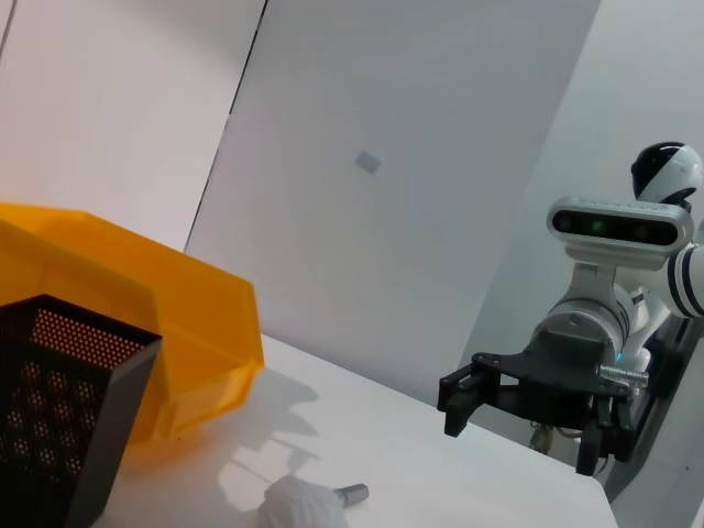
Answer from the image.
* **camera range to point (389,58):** 34 inches.
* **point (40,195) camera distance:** 24 inches.
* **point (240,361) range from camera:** 21 inches.
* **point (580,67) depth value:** 102 inches.
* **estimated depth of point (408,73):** 34 inches.
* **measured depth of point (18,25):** 20 inches.
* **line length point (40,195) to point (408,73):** 18 inches.
